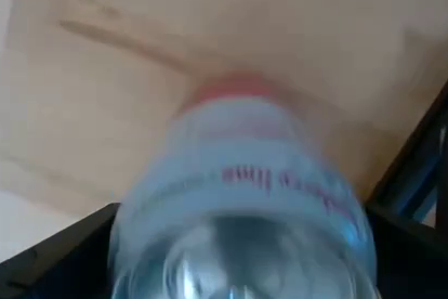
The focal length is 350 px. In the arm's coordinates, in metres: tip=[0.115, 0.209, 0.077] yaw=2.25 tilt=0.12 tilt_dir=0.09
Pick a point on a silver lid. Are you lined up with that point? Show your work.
Silver lid: at (250, 285)
Where the gripper would land: (250, 217)
Offset right in the image ≈ -0.001 m
Offset up in the image ≈ 0.006 m (measured in the arm's xy plane; from this camera angle, the point appears below the landing spot)
Image right, in the arm's axes = (cos(yaw), sin(yaw)) = (cos(2.25), sin(2.25)) = (-0.628, 0.778)
Image up, in the arm's axes = (-sin(yaw), cos(yaw)) = (-0.778, -0.628)
Move = offset right × image right + offset up × image up = -0.001 × (-0.628, 0.778) + 0.006 × (-0.778, -0.628) = (-0.004, -0.005) m
Goal = tip + move = (0.115, 0.209) + (-0.004, -0.005) = (0.111, 0.204) m
Length of the move = √((-0.004)² + (-0.005)²) = 0.006 m
Lined up (within 0.02 m)? 0.006 < 0.02, so yes
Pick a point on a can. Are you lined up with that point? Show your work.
Can: at (242, 256)
Where the gripper would land: (250, 217)
Offset right in the image ≈ -0.003 m
Offset up in the image ≈ 0.011 m (measured in the arm's xy plane; from this camera angle, the point appears below the landing spot)
Image right, in the arm's axes = (cos(yaw), sin(yaw)) = (cos(2.25), sin(2.25)) = (-0.628, 0.778)
Image up, in the arm's axes = (-sin(yaw), cos(yaw)) = (-0.778, -0.628)
Move = offset right × image right + offset up × image up = -0.003 × (-0.628, 0.778) + 0.011 × (-0.778, -0.628) = (-0.007, -0.009) m
Goal = tip + move = (0.115, 0.209) + (-0.007, -0.009) = (0.108, 0.200) m
Length of the move = √((-0.007)² + (-0.009)²) = 0.011 m
Lined up (within 0.02 m)? 0.011 < 0.02, so yes
